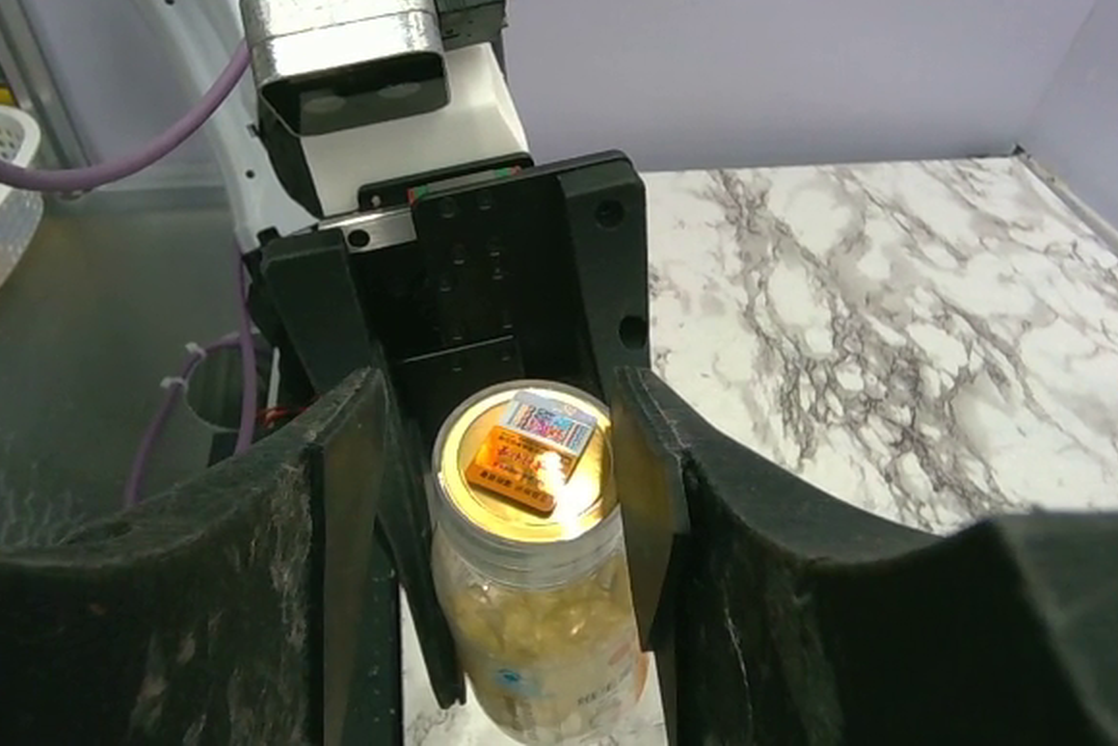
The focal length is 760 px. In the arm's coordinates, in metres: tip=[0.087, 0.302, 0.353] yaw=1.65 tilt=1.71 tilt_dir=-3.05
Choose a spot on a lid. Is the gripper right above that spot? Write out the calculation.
Lid: pixel (588, 496)
Going straight down, the gripper lands at: (498, 404)
Error right in the picture ≈ 0.017 m
Error up in the picture ≈ -0.021 m
Picture right, in the arm's axes = (cos(yaw), sin(yaw)) = (cos(1.65), sin(1.65)) = (-0.079, 0.997)
Picture up, in the arm's axes = (-sin(yaw), cos(yaw)) = (-0.997, -0.079)
Move = error right × picture right + error up × picture up = 0.017 × (-0.079, 0.997) + (-0.021) × (-0.997, -0.079) = (0.020, 0.019) m
New position = tip + move = (0.087, 0.302) + (0.020, 0.019) = (0.107, 0.321) m
Distance to move = √(0.020² + 0.019²) = 0.028 m
Lined up (within 0.02 m)? 0.028 ≥ 0.02, so no
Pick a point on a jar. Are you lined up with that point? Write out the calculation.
Jar: pixel (532, 583)
Going straight down, the gripper lands at: (498, 404)
Error right in the picture ≈ 0.008 m
Error up in the picture ≈ -0.031 m
Picture right, in the arm's axes = (cos(yaw), sin(yaw)) = (cos(1.65), sin(1.65)) = (-0.079, 0.997)
Picture up, in the arm's axes = (-sin(yaw), cos(yaw)) = (-0.997, -0.079)
Move = error right × picture right + error up × picture up = 0.008 × (-0.079, 0.997) + (-0.031) × (-0.997, -0.079) = (0.030, 0.010) m
New position = tip + move = (0.087, 0.302) + (0.030, 0.010) = (0.117, 0.312) m
Distance to move = √(0.030² + 0.010²) = 0.032 m
Lined up (within 0.02 m)? 0.032 ≥ 0.02, so no
